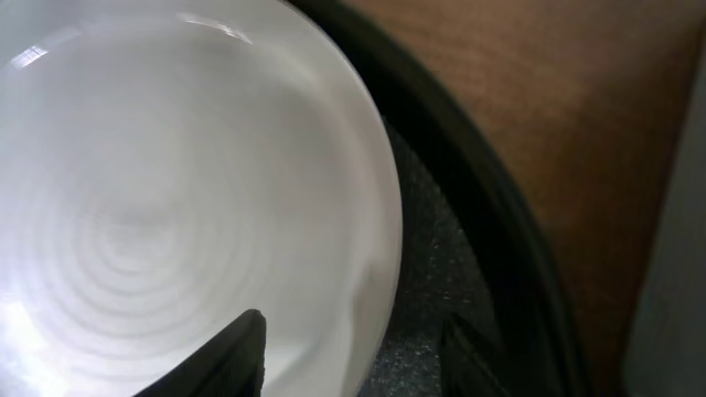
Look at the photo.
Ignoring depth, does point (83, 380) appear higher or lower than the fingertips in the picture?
lower
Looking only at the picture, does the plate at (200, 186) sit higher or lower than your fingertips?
higher
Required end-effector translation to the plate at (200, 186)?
56mm left, 19mm up, 51mm forward
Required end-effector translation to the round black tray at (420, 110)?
23mm right, 48mm up, 49mm forward
